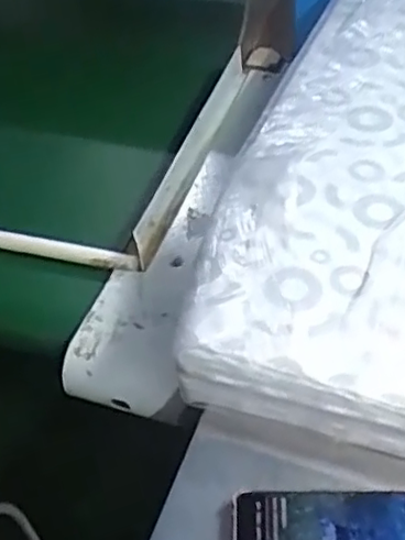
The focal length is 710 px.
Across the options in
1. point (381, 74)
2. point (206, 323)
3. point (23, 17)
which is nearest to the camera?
point (206, 323)

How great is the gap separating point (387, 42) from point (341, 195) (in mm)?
302

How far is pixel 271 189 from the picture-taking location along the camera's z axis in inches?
26.39

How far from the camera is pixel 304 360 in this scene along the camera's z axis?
1.780 feet

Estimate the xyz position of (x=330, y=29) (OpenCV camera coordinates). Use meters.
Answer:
(0.164, -0.306, 0.909)

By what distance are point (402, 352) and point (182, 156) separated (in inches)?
18.55

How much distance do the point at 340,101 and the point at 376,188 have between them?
0.530 ft

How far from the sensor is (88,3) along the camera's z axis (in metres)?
1.308

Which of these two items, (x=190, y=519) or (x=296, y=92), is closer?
(x=190, y=519)

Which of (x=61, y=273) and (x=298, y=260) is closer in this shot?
(x=298, y=260)

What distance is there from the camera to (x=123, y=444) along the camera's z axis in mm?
1289

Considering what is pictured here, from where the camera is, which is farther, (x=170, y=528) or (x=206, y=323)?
(x=206, y=323)

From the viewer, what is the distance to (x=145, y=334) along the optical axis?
738 millimetres

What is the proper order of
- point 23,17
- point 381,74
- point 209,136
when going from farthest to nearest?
point 23,17 → point 209,136 → point 381,74

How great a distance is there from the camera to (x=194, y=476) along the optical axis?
53.6 cm

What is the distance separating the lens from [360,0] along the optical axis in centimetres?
95.4

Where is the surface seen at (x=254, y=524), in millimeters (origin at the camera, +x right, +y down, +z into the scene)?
(37, 180, 493)

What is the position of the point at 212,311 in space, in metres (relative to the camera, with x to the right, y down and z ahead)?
(0.009, 0.034, 0.578)

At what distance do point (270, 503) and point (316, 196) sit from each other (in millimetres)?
300

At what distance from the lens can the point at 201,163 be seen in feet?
3.075

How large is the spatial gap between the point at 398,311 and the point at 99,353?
30.8 centimetres

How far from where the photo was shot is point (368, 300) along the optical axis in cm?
58.1

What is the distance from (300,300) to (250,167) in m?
0.190
